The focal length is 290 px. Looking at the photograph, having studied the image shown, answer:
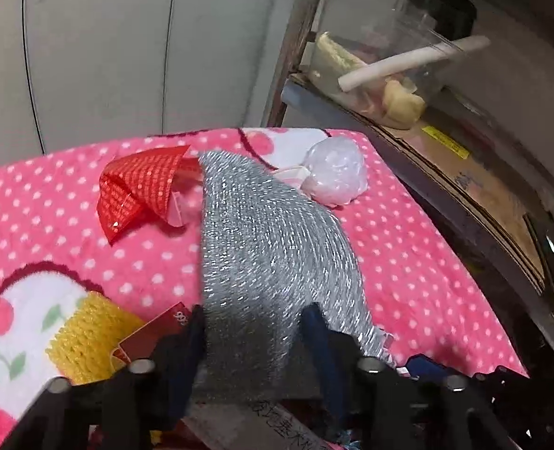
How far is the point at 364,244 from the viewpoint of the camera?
0.247 m

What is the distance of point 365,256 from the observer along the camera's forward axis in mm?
237

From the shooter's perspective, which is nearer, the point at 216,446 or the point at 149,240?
the point at 216,446

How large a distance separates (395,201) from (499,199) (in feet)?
0.652

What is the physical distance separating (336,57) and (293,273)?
1.283 feet

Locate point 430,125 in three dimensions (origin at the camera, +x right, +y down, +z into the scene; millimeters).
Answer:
(286, -186, 459)

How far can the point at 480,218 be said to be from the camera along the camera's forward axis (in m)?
0.298

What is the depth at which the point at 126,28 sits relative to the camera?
53.7 centimetres

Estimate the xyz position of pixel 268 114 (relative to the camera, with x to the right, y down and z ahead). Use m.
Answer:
(-0.013, -0.199, 0.496)

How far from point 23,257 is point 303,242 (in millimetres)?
193

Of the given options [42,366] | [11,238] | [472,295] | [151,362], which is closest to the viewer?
[151,362]

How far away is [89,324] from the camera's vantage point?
0.125 metres

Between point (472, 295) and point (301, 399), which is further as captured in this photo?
point (472, 295)

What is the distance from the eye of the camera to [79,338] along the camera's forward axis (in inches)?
4.65

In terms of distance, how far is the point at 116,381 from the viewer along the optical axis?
0.210 ft

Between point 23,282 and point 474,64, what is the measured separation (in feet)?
2.788

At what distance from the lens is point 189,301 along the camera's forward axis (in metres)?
0.170
